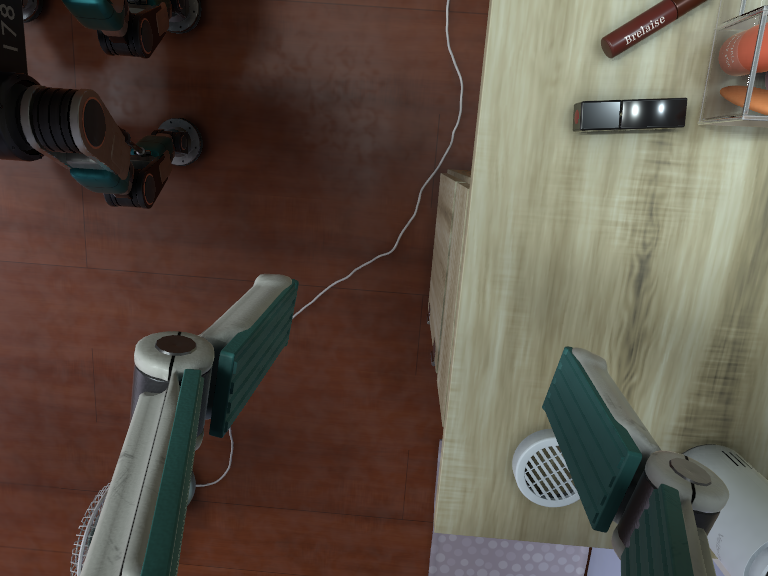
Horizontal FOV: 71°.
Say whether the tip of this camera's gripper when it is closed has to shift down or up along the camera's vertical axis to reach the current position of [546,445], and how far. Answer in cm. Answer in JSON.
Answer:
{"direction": "down", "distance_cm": 10.5}

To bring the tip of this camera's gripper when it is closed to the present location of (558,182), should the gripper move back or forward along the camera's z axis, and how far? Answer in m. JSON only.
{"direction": "forward", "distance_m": 0.240}

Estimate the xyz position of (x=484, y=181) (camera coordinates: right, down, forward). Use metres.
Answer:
(0.076, -0.081, 0.412)

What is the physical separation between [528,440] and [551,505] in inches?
2.34

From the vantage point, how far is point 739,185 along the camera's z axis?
0.405m

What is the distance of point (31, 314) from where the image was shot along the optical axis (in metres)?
1.263

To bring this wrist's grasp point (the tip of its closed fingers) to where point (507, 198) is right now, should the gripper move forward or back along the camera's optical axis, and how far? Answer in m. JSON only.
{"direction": "forward", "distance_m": 0.244}

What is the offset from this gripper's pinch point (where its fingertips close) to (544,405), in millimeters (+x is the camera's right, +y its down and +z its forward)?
(43, 16, 14)

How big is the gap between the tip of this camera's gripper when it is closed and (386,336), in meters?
1.069

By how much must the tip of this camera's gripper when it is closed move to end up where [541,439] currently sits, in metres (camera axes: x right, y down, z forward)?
(0.118, 0.101, 0.276)

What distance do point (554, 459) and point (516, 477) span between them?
0.035 meters

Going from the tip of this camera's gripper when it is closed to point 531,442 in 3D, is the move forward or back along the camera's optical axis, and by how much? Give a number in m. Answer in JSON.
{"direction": "forward", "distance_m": 0.280}

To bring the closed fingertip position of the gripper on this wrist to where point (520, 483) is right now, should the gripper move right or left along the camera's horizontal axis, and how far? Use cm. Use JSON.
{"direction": "right", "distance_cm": 10.3}

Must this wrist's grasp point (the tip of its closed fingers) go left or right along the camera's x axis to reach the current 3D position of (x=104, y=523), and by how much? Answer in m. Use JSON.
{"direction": "left", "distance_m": 0.055}

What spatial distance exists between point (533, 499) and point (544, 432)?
58mm

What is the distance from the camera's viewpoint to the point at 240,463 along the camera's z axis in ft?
4.368

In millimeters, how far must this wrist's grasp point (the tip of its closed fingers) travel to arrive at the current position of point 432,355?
733

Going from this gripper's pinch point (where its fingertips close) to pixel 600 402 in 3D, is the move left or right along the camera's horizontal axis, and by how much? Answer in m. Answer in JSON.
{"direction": "right", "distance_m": 0.046}

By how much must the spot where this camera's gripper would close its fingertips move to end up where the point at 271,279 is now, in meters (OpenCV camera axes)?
(-0.048, -0.027, 0.001)

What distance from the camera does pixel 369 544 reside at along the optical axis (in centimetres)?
137.0
